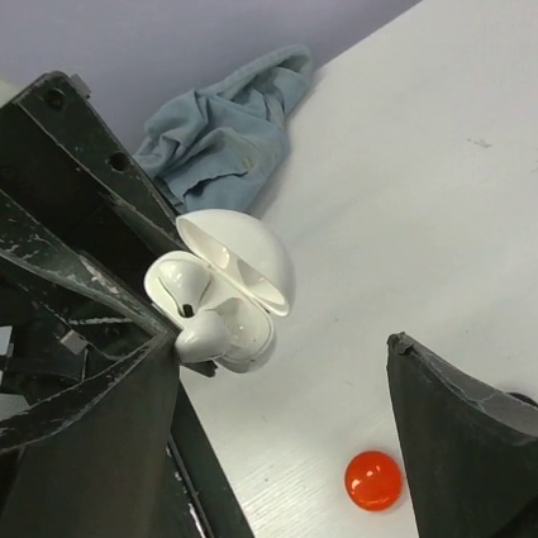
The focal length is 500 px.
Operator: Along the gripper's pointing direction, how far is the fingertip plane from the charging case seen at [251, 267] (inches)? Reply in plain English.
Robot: Depth-wise, along the approach, the charging case seen at [251, 267] lies in front of the fingers by 0.7in.
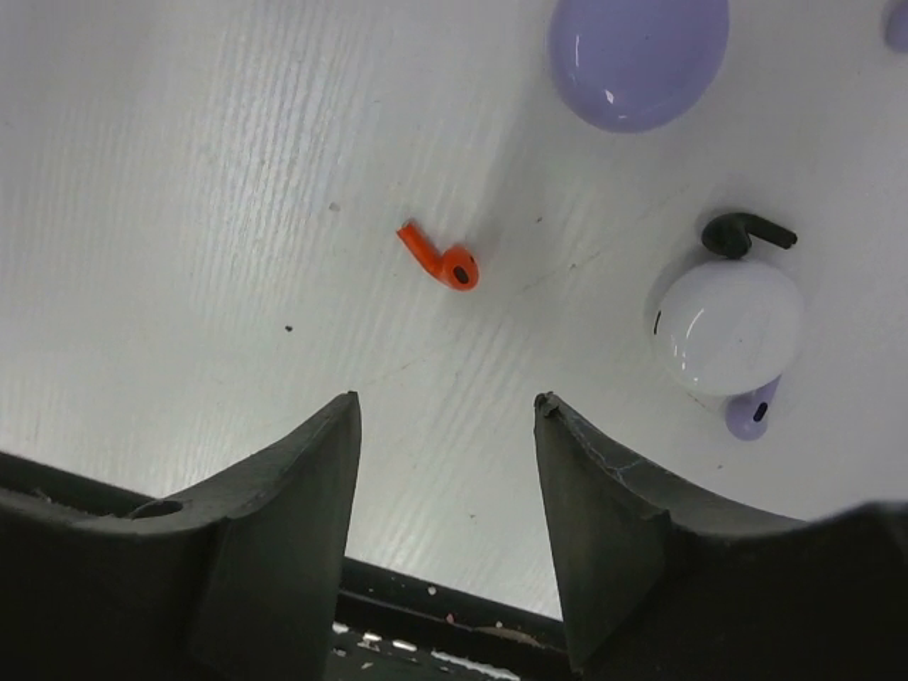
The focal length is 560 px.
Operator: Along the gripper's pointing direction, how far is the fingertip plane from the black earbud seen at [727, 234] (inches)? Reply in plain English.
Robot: Depth-wise, along the approach, the black earbud seen at [727, 234] lies in front of the fingers by 2.3in.
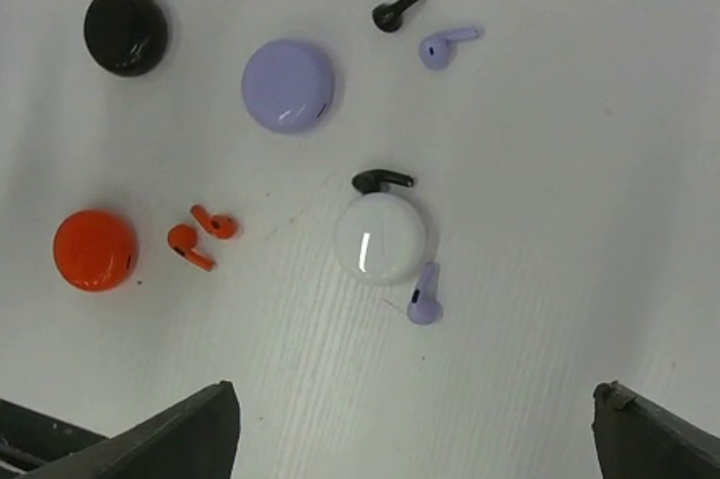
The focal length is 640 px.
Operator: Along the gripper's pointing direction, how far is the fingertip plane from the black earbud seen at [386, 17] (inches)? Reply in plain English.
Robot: Depth-wise, along the approach, the black earbud seen at [386, 17] lies in front of the fingers by 9.9in.
